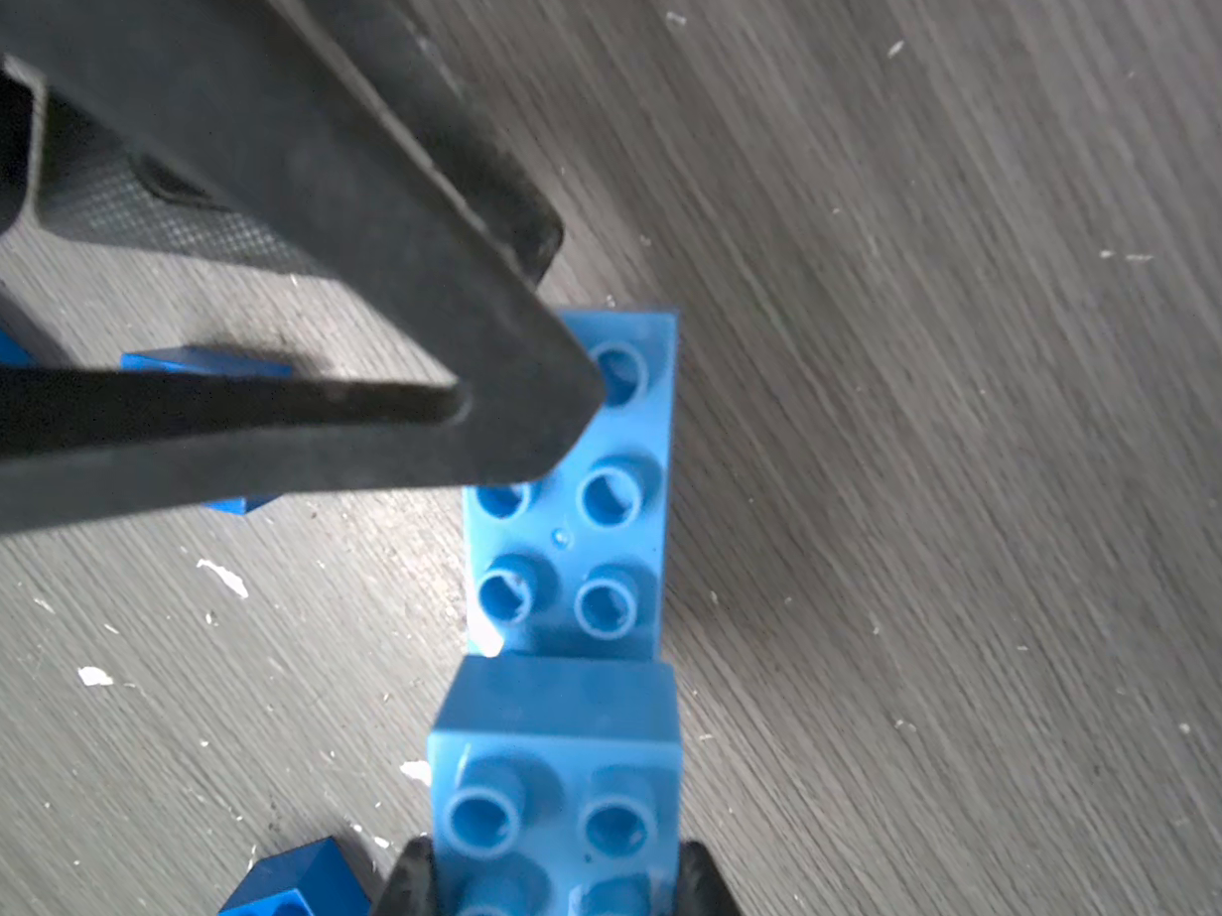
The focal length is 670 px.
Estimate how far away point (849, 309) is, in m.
0.141
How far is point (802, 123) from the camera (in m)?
0.134
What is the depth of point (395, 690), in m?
0.184
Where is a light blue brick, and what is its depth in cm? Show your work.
Pixel: (557, 734)
Endpoints: (437, 869), (676, 869)
Size in pixels = 676 − 437 = 239 px
Real size ≈ 3.0 cm
Distance from the camera = focal length × real size / size in pixels = 670 × 3.0 / 239 = 8.4 cm
